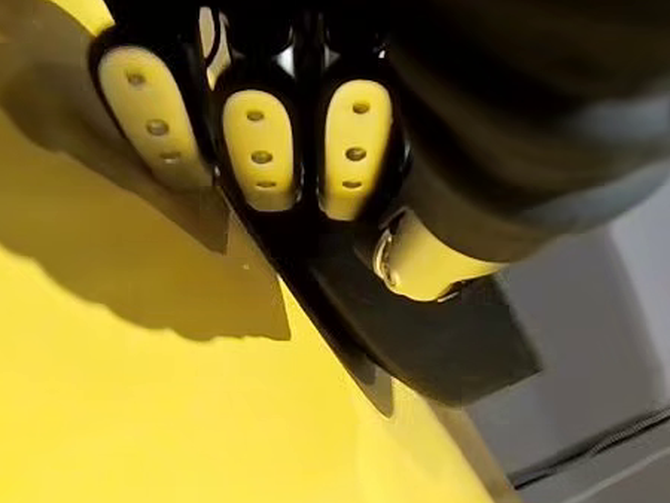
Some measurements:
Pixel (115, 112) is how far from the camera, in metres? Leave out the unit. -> 0.072
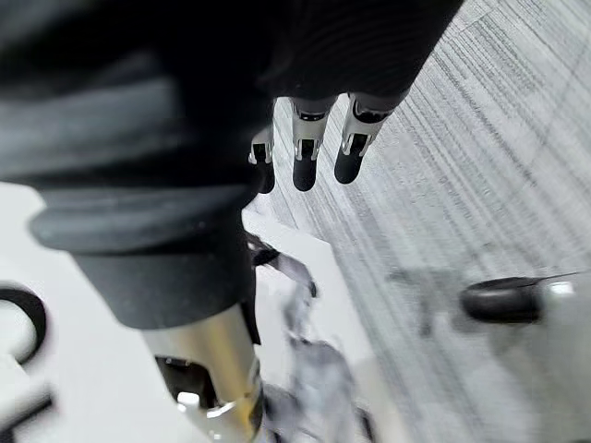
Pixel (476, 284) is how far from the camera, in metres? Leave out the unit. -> 0.514
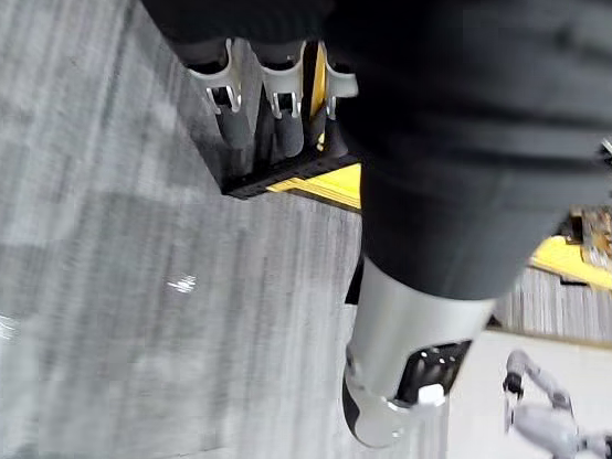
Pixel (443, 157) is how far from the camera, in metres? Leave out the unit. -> 0.049
